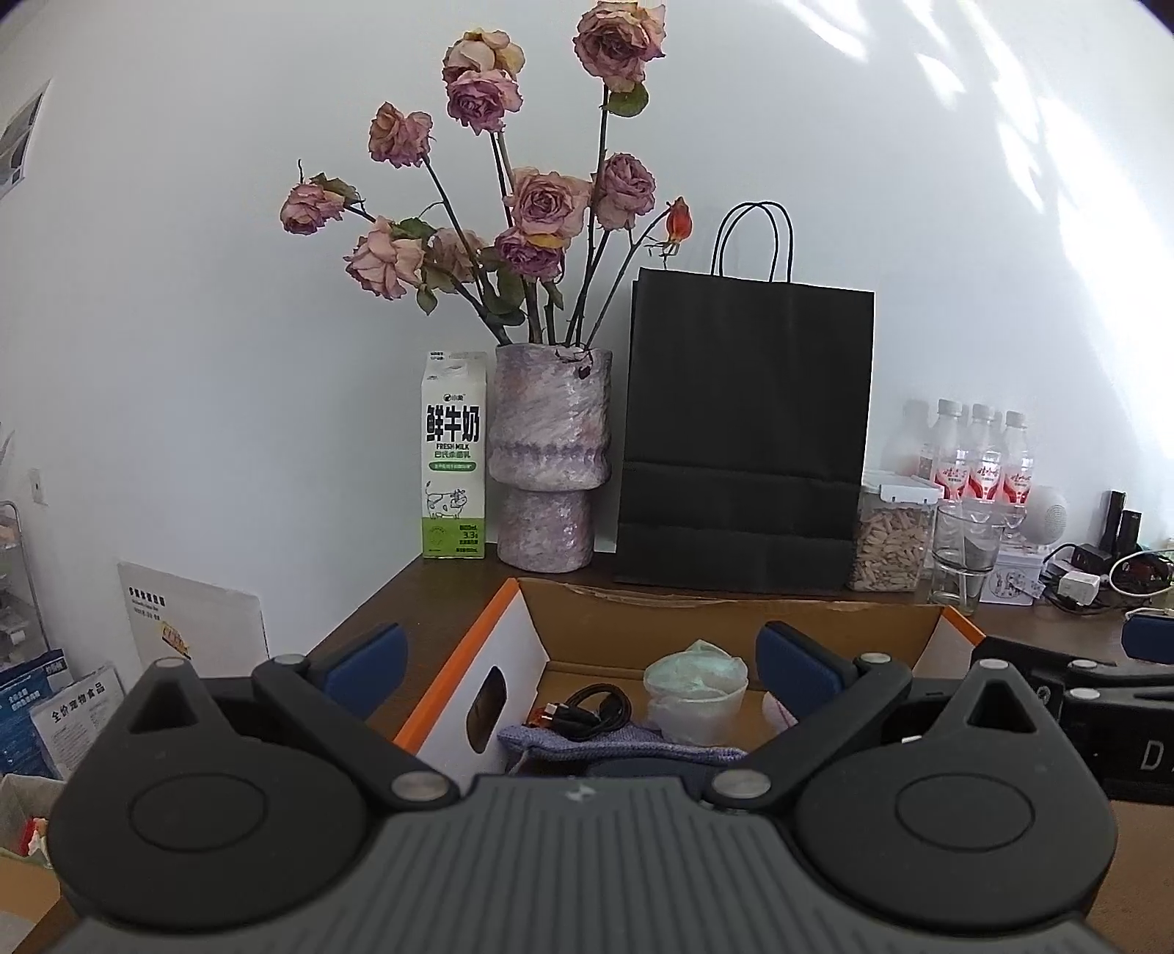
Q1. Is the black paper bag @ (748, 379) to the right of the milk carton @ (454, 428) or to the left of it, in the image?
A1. right

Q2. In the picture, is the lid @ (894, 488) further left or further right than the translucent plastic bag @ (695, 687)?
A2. right

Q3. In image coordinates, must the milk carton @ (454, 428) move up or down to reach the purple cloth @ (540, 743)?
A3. down

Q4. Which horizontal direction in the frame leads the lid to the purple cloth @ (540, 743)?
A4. left

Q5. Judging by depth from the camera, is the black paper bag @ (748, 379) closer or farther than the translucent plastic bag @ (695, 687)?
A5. farther

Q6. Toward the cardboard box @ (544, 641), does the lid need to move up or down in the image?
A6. down

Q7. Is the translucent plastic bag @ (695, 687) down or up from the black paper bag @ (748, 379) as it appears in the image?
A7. down

